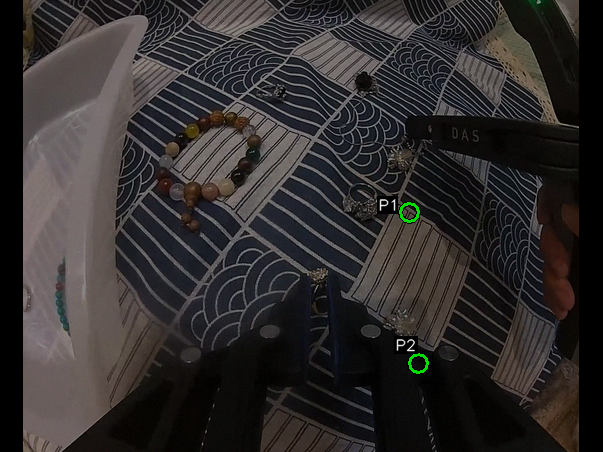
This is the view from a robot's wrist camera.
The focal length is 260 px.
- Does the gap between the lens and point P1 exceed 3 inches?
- yes
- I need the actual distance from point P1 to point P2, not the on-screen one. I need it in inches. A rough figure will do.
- around 5 inches
